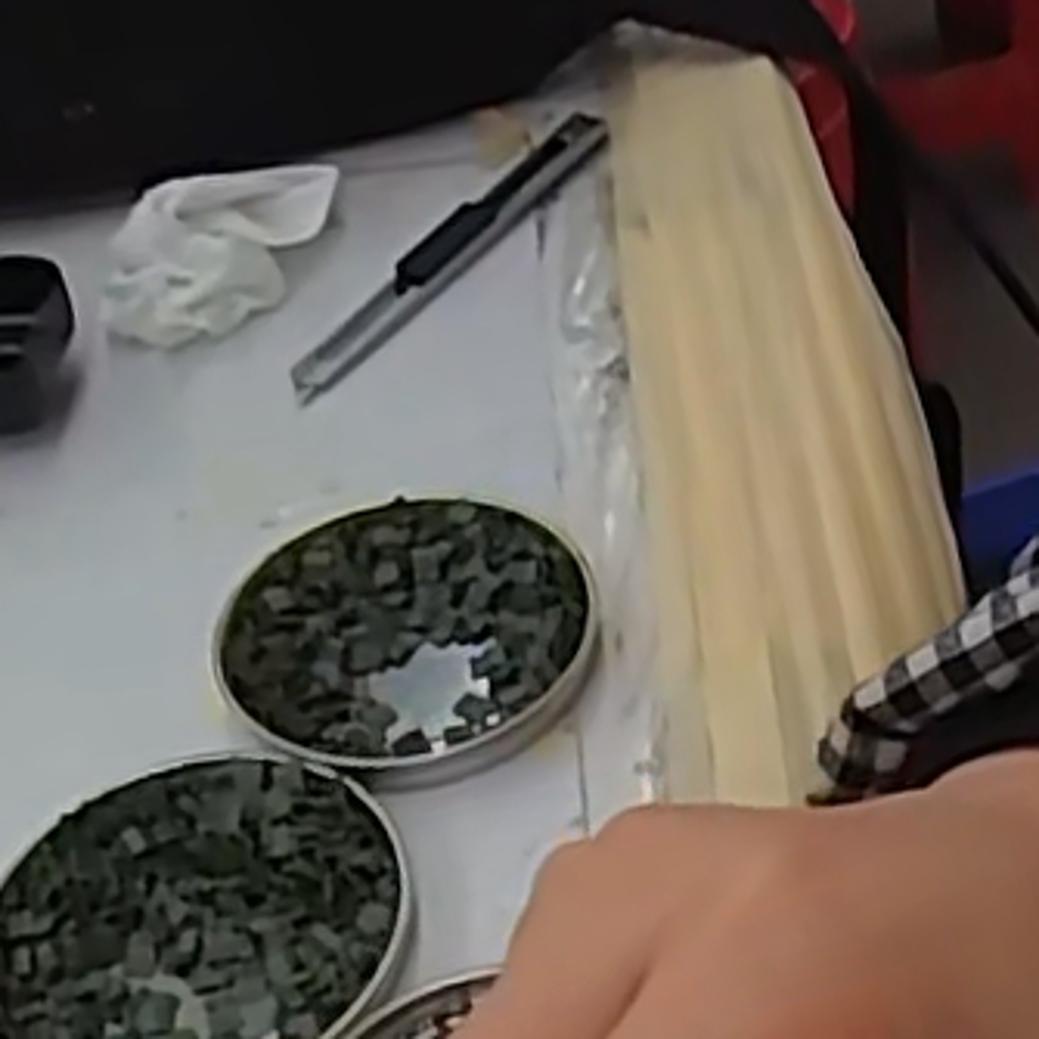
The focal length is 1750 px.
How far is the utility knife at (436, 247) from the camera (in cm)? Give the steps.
Edges: (293, 391), (601, 119)
Physical size across the view ≈ 11.0 cm
Size in the image = sqrt((601 - 293)^2 + (391 - 119)^2) = 411 px
Depth = focal length * physical size / size in the image = 1750 * 11.0 / 411 = 46.8 cm
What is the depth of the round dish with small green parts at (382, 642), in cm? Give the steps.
Edges: (212, 642), (596, 642)
Physical size across the view ≈ 8.2 cm
Size in the image = 596 - 212 = 384 px
Depth = focal length * physical size / size in the image = 1750 * 8.2 / 384 = 37.4 cm
